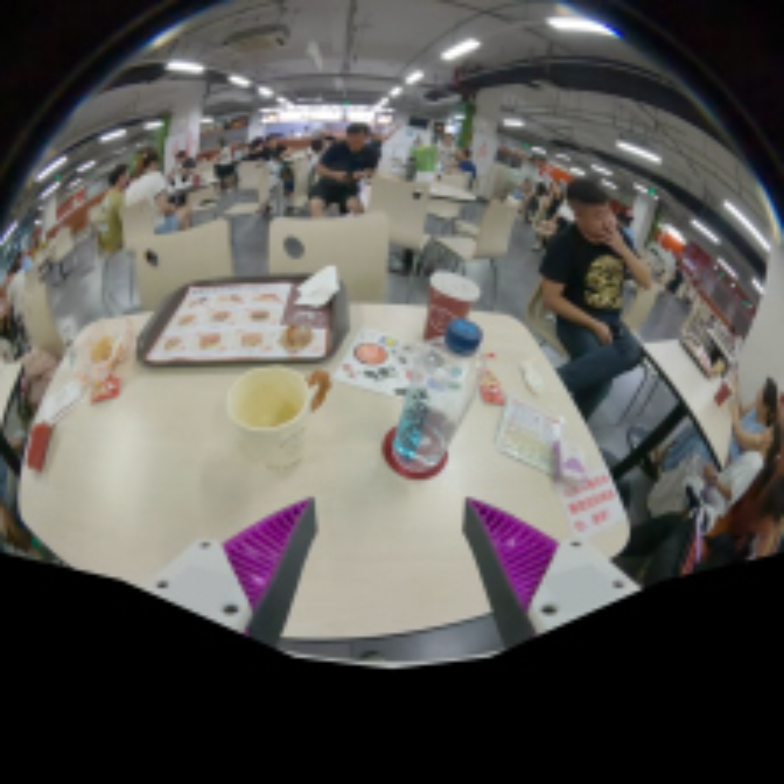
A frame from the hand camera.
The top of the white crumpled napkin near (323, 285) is 0.039 metres above the tabletop.
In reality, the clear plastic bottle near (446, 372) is 0.056 metres wide.
